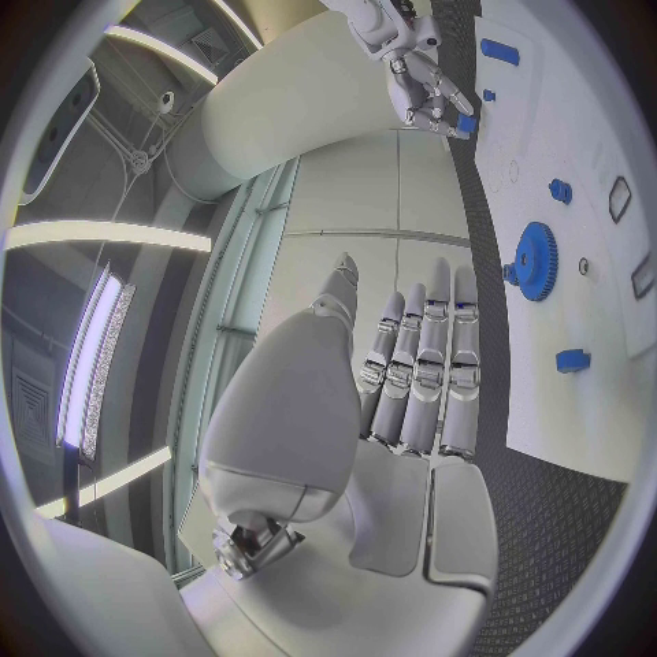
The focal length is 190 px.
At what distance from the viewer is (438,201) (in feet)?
3.121

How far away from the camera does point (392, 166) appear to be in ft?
3.685

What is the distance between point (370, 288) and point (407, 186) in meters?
0.652

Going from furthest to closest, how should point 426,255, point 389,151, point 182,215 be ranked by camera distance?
1. point 182,215
2. point 389,151
3. point 426,255

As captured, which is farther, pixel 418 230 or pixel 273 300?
pixel 273 300

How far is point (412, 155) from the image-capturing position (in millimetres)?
1082

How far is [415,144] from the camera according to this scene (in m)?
1.096

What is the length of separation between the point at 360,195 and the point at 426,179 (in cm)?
46.6

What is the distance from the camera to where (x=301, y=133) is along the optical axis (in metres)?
1.157

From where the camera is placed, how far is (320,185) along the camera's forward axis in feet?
4.378

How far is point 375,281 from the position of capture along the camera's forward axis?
101.1 cm

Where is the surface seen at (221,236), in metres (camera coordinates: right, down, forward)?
(-1.176, -0.815, 1.662)

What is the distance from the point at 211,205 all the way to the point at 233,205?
1.432ft

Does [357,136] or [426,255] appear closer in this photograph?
[426,255]

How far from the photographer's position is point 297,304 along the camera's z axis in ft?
3.822

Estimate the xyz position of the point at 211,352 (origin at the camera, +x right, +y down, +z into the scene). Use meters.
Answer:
(-1.301, 0.171, 1.751)

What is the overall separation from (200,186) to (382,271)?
2.030 meters

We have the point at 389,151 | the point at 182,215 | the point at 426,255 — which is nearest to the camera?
the point at 426,255

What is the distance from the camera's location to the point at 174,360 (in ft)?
4.491

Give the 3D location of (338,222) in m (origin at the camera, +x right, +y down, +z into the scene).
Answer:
(0.042, -0.604, 1.192)

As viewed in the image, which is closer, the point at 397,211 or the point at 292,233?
the point at 397,211

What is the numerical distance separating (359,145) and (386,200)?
0.630 meters

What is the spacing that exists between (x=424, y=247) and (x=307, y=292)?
0.744 m
